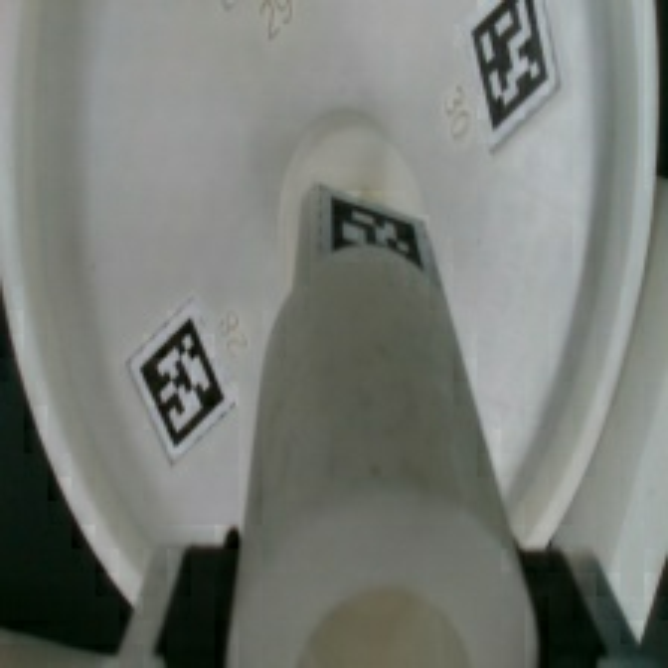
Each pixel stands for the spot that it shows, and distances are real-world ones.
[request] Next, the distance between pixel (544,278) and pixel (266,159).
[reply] My estimate is 9.9 centimetres.
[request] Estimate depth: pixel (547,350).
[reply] Depth: 17.3 centimetres.
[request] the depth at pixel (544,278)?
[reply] The depth is 16.7 centimetres.
